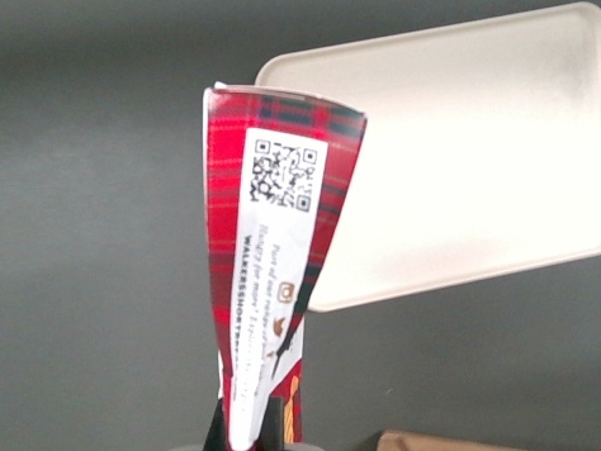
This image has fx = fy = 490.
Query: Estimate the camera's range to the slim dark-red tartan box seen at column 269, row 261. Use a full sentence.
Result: From the lens, the slim dark-red tartan box seen at column 269, row 261 is about 11.5cm away.
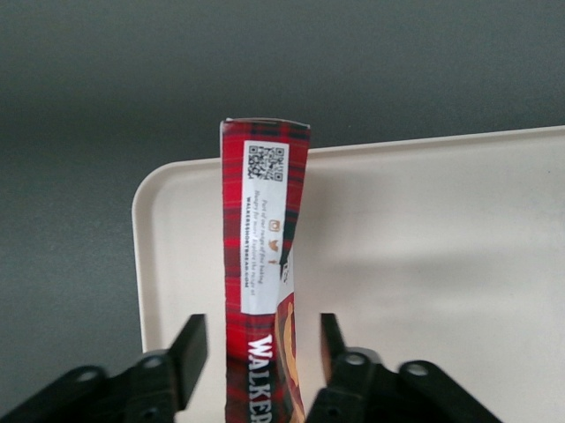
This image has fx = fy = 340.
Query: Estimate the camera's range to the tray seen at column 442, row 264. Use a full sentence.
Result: From the lens, the tray seen at column 442, row 264 is about 25.3cm away.
